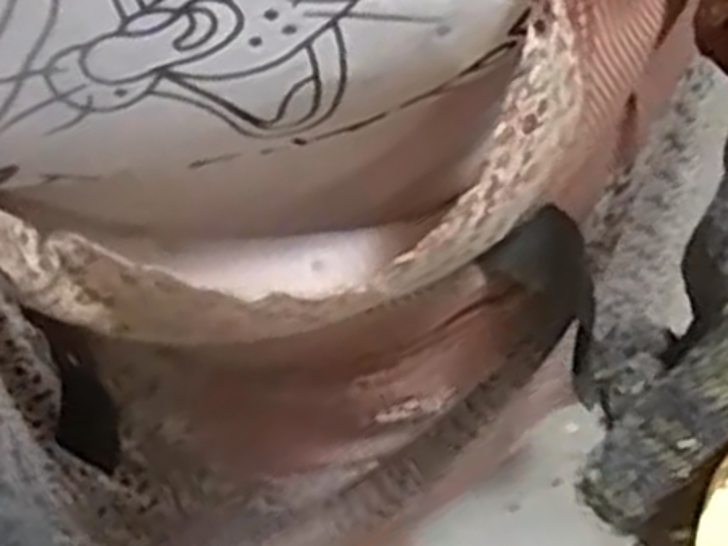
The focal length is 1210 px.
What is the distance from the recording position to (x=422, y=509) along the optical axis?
1078 mm

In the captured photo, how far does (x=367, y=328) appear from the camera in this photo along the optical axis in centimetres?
44.1

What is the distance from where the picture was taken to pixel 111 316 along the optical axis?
0.866 feet

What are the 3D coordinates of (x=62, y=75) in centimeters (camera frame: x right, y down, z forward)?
(-5.9, -3.9, 24.0)

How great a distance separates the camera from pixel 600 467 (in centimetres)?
26.4

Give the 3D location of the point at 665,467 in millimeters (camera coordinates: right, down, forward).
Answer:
(65, 42, 259)

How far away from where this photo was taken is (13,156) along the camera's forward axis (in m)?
0.26

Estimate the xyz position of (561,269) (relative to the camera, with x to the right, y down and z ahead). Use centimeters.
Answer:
(7.6, -0.1, 46.1)

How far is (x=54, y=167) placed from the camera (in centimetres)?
26.6

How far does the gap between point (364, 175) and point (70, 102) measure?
108mm

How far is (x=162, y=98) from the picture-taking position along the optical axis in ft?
0.81

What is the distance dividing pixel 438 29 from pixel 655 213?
14.64 inches

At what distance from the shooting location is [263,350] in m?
0.45

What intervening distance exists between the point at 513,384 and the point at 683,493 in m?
0.37

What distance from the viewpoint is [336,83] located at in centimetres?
24.9
